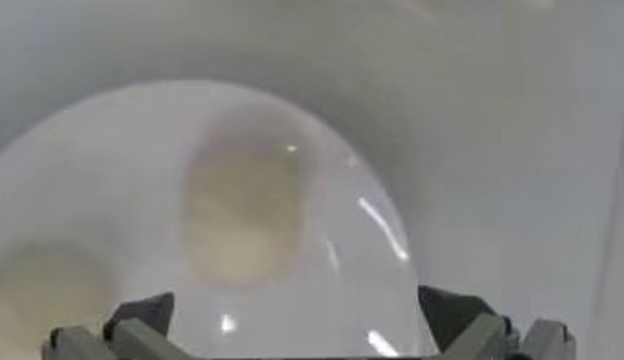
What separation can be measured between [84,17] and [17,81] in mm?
54

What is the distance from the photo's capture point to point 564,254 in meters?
0.505

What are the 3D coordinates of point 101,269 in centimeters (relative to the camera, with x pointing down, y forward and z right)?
(5.3, 34.9, -12.5)

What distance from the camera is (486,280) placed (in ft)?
1.555

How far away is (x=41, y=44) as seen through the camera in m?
0.333

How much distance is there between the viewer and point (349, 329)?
41.7 centimetres

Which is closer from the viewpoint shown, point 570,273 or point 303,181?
point 303,181

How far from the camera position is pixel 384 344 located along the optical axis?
1.387 ft

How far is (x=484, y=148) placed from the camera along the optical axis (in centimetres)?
46.7

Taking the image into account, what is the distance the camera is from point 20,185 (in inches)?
12.45

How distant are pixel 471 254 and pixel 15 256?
31.9 centimetres

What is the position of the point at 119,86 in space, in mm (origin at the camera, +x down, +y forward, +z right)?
(-56, 353, -116)

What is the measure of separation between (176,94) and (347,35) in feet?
0.442

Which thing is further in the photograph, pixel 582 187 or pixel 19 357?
pixel 582 187

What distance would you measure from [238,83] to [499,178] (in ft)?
0.722

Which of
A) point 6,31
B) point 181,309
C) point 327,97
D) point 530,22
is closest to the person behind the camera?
point 6,31

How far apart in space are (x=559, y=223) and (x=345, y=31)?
240 mm

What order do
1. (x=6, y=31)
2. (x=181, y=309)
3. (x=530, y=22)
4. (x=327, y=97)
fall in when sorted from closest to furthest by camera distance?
(x=6, y=31)
(x=181, y=309)
(x=327, y=97)
(x=530, y=22)

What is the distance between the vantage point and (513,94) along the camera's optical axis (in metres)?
0.476

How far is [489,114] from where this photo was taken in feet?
1.531

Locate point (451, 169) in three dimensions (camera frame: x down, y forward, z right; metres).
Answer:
(-0.008, 0.455, 0.103)

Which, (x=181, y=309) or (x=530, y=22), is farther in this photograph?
(x=530, y=22)

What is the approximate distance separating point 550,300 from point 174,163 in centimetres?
32.8
